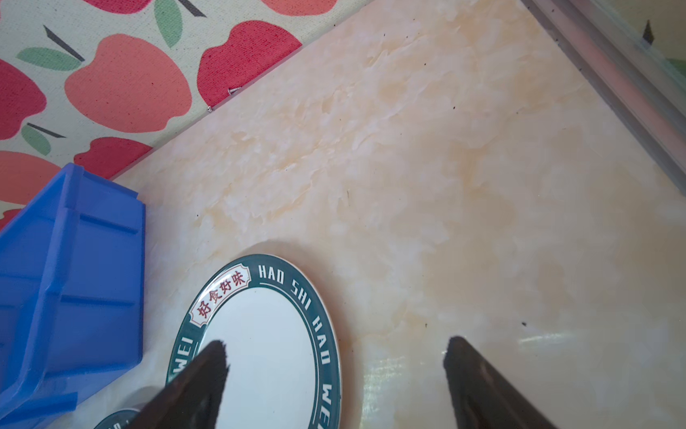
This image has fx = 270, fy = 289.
Next: the beige marble-patterned bench located at <539, 339> or the round white green-rimmed plate located at <271, 345>, which is closer to the camera?
the beige marble-patterned bench
Next: point <165, 399> or point <118, 22>, which is closer to the camera?
point <165, 399>
Next: point <328, 404> or point <107, 390>, which is closer to the camera?
point <328, 404>
